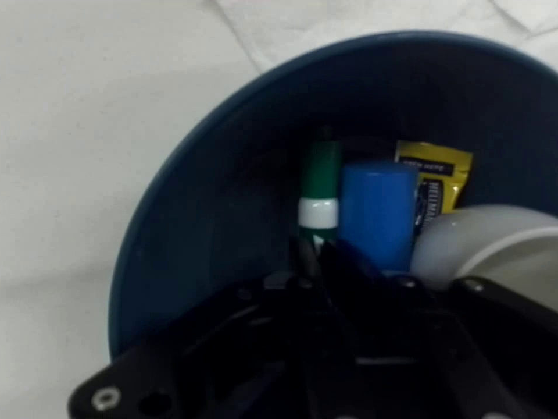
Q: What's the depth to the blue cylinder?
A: 15.2 cm
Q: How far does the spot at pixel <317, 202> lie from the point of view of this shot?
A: 15.8 cm
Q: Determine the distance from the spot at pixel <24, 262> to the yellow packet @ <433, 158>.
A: 17.2 cm
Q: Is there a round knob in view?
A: no
